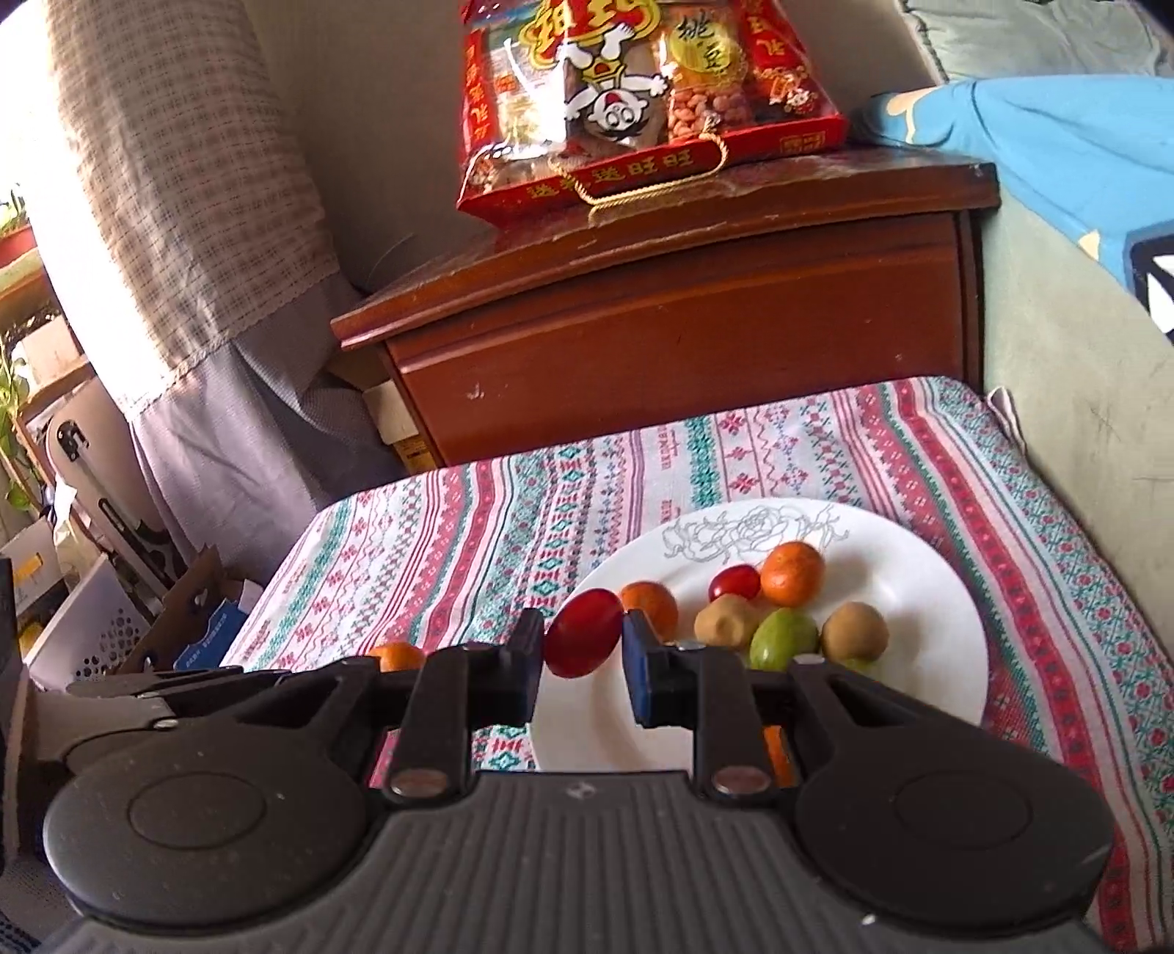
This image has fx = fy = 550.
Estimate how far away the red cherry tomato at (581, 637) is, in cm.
14.8
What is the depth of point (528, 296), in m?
0.36
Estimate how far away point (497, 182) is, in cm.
50.5
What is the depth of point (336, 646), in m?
0.33
